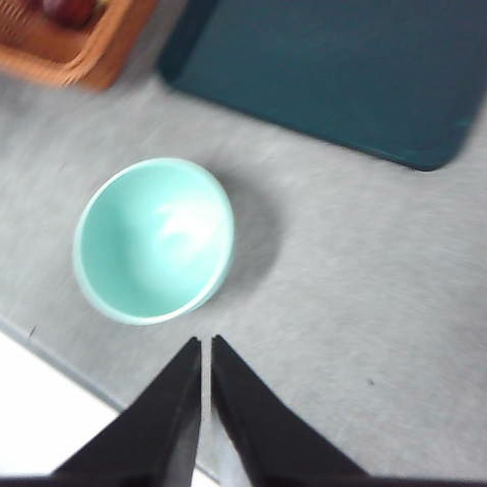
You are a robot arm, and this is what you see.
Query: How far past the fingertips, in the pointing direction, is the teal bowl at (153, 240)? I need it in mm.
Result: 250 mm
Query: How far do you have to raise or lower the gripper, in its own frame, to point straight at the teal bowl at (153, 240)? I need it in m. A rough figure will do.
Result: down 0.06 m
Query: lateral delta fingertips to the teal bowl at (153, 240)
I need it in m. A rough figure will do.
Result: left 0.04 m
